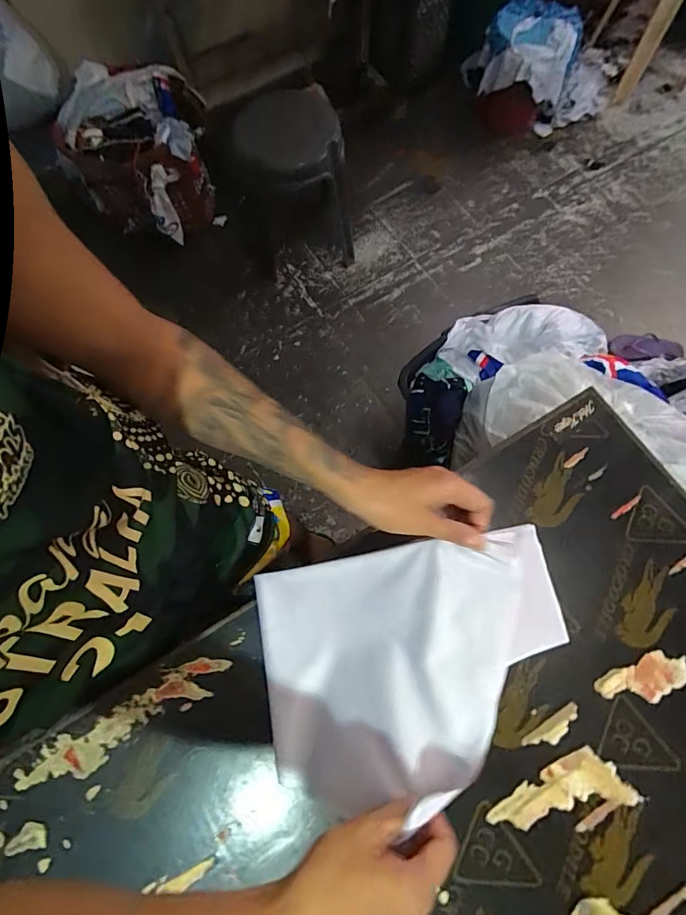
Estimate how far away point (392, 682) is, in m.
0.39
